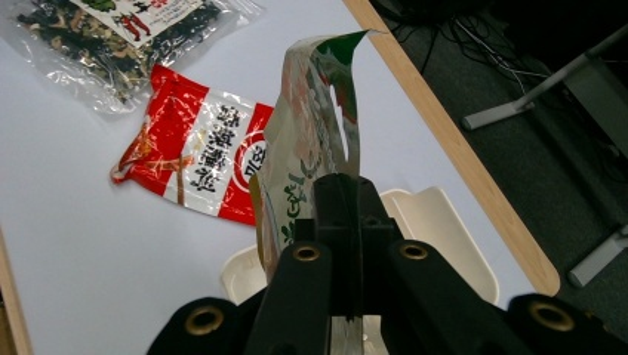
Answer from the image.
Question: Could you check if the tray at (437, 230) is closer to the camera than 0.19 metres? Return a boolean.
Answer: false

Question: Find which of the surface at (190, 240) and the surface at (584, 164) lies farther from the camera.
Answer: the surface at (584, 164)

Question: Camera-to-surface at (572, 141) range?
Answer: 1.68 metres

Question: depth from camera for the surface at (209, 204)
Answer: 0.34 metres

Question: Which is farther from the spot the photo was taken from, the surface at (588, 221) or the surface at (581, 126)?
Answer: the surface at (581, 126)

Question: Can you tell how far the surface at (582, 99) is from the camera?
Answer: 1.38 metres

